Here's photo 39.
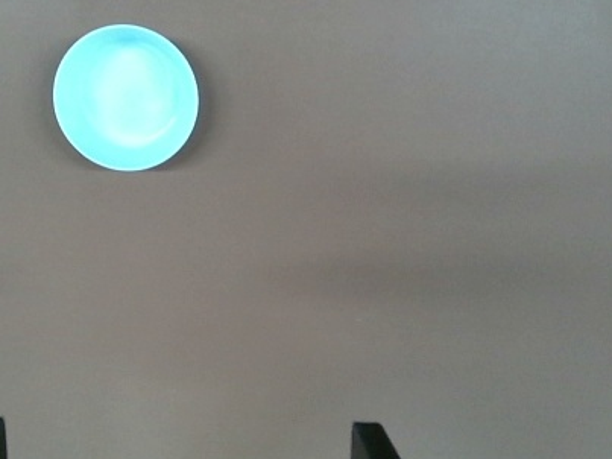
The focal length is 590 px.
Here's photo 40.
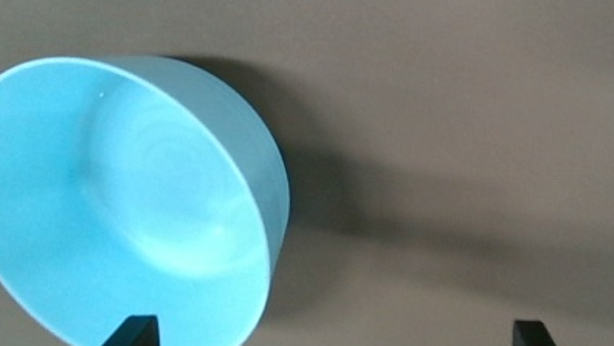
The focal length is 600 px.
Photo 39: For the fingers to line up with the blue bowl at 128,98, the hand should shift 7.0 cm to the left.
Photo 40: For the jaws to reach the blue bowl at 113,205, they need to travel 10.0 cm to the left, 1.1 cm up and 8.9 cm forward.
